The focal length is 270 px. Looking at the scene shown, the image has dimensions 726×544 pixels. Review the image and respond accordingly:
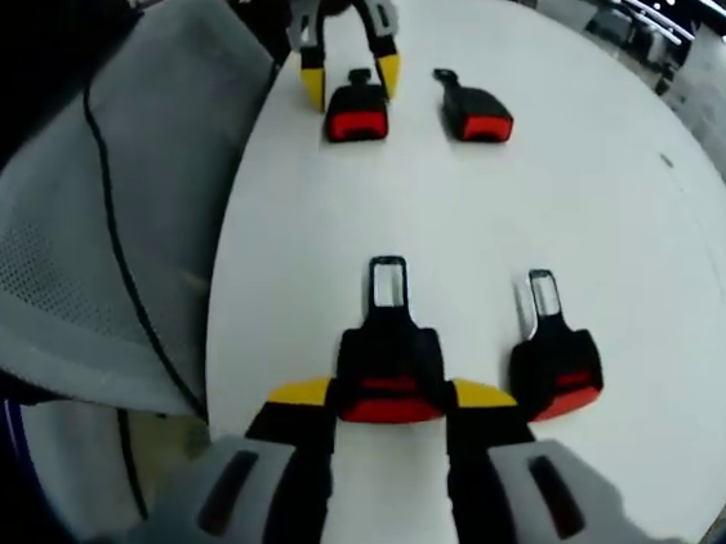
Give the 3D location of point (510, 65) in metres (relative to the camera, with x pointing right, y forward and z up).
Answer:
(0.220, 0.281, 0.316)

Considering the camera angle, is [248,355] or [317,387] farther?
[248,355]

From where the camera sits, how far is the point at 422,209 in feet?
0.567

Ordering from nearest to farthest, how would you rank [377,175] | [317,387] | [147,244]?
[317,387]
[147,244]
[377,175]

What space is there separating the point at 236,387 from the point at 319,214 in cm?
12.0

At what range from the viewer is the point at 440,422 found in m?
0.119

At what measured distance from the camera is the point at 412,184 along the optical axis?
0.182m

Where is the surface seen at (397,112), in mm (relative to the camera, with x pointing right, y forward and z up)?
(31, 222, 148)

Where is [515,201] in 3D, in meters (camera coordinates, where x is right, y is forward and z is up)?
(0.110, 0.171, 0.050)

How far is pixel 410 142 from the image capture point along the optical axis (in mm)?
202

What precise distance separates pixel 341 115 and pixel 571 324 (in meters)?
0.220

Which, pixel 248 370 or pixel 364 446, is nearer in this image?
pixel 364 446

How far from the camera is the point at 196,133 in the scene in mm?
180

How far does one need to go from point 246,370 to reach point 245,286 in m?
0.052

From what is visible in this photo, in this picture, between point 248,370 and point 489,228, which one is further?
point 489,228

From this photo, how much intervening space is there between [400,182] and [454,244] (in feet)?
0.197

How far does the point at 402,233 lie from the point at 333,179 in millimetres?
68

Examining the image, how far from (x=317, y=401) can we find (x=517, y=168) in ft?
0.705

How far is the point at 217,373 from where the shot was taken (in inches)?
5.42

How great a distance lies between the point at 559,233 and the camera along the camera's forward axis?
15.7cm

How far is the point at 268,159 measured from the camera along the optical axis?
0.207m

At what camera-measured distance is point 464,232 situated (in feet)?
0.536

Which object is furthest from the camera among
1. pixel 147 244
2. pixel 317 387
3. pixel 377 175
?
pixel 377 175
